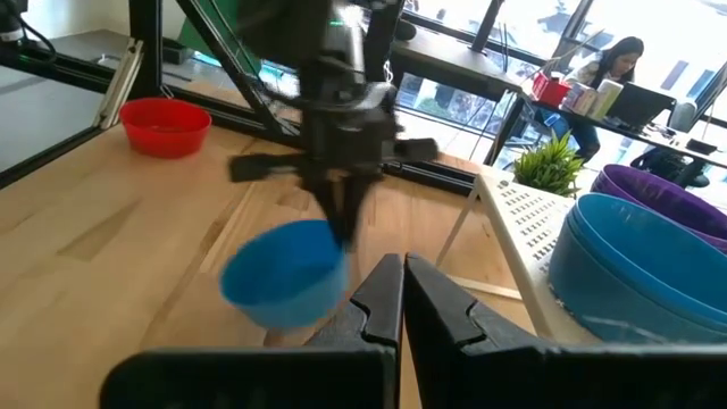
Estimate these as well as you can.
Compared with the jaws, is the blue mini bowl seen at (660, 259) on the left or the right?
Right
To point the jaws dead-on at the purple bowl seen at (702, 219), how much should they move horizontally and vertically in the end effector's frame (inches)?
Right 11.6 inches / down 2.9 inches
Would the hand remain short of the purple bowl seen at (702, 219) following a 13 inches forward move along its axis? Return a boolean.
False
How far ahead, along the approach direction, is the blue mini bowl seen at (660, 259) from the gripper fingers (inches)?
6.0 inches
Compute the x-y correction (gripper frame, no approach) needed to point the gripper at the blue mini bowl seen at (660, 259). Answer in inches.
Right 8.3 inches / down 3.1 inches
